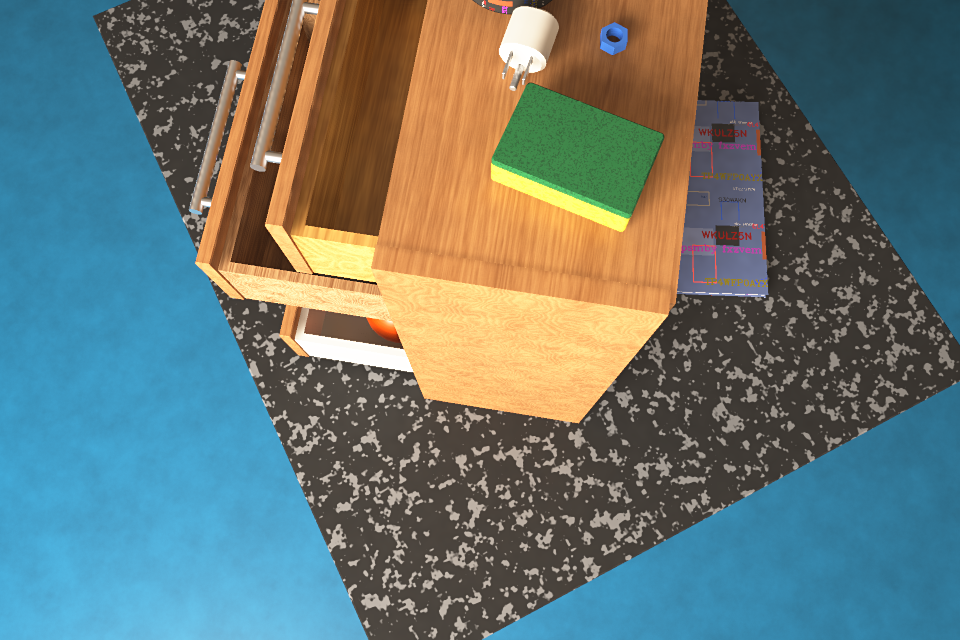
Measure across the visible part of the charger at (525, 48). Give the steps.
Physical span ~ 5.1 cm
Endpoints: (510, 89), (540, 9)
Span in the image = sqrt((540 - 510)**2 + (89 - 9)**2) = 85 px
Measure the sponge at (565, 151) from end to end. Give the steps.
Physical span ~ 8.6 cm
Endpoints: (506, 127), (644, 183)
Span in the image = sqrt((644 - 506)**2 + (183 - 127)**2) = 149 px
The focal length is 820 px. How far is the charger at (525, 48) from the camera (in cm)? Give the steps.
Distance = focal length * physical span / span in the image = 820 * 5.1 / 85 = 49.2 cm
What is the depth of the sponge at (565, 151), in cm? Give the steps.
Distance = focal length * physical span / span in the image = 820 * 8.6 / 149 = 47.3 cm
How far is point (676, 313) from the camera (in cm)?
95.7
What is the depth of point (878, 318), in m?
0.954
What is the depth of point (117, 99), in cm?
182.7
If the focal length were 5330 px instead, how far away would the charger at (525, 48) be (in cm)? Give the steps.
Distance = focal length * physical span / span in the image = 5330 * 5.1 / 85 = 319.8 cm
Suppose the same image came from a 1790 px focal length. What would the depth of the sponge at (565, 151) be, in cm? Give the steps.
Distance = focal length * physical span / span in the image = 1790 * 8.6 / 149 = 103.3 cm
